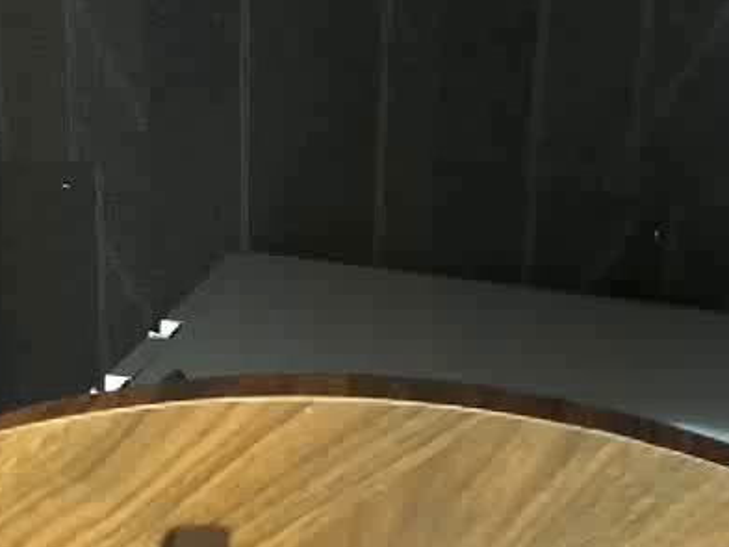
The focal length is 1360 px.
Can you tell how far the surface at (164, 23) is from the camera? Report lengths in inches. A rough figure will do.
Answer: 56 in
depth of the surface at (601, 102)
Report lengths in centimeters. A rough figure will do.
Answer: 140 cm
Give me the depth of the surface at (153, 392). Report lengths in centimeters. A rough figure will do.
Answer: 42 cm
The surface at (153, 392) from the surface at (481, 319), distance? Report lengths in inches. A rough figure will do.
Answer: 35 in
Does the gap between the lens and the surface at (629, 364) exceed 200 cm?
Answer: no
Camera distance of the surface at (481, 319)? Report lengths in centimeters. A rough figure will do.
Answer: 128 cm
